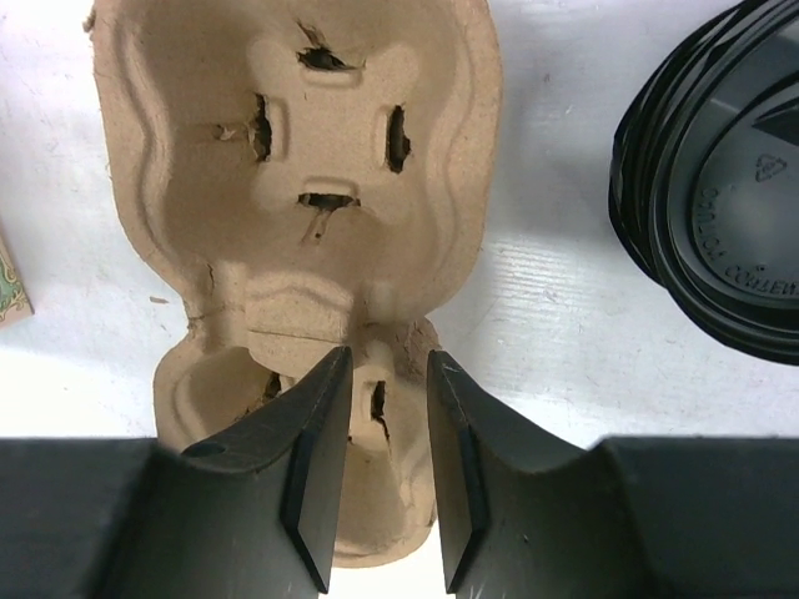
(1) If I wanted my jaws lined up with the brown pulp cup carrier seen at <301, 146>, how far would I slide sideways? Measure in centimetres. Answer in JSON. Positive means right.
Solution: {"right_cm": -3.0}
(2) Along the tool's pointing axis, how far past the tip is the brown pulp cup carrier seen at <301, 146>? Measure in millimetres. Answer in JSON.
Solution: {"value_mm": 68}
